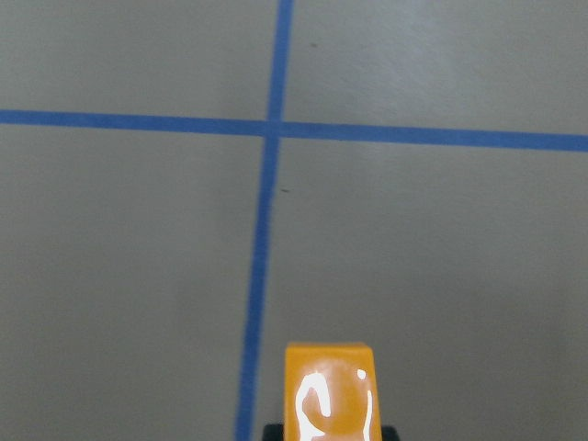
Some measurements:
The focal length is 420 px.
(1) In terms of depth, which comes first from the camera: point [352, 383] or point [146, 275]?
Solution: Point [352, 383]
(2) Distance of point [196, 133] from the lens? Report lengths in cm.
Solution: ~26.6 centimetres
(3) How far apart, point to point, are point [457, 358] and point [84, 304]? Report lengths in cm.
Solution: ~21.3 centimetres
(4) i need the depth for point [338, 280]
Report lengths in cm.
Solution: ~23.8 centimetres
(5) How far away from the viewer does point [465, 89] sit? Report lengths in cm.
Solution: ~25.3 centimetres
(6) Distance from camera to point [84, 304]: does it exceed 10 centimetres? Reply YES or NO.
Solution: YES
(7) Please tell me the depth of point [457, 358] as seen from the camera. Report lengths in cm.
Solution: ~22.4 centimetres
